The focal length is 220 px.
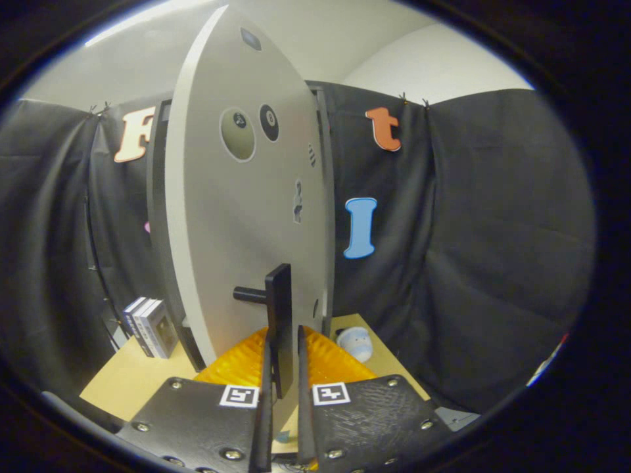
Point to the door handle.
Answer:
(279, 322)

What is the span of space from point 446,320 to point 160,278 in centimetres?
110.3

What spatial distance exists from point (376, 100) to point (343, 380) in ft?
3.51

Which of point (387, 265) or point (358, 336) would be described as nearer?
point (358, 336)

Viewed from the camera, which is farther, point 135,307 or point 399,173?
point 399,173

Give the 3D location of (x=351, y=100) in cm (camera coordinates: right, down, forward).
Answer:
(17.5, -65.9, 72.8)

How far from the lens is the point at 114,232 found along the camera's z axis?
57.5cm

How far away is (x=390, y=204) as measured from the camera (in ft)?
2.87

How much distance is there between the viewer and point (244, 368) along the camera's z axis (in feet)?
0.26

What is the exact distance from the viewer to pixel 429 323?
35.82 inches

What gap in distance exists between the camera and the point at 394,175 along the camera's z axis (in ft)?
2.79

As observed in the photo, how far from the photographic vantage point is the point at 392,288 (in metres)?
0.97

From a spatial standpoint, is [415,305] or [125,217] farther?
[415,305]

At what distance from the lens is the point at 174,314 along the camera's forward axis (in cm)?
37.1

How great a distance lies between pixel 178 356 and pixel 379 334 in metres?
0.99

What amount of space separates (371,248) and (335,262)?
171mm

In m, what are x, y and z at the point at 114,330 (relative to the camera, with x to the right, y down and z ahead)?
(-0.914, 0.499, 0.567)

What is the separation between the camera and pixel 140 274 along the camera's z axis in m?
0.63
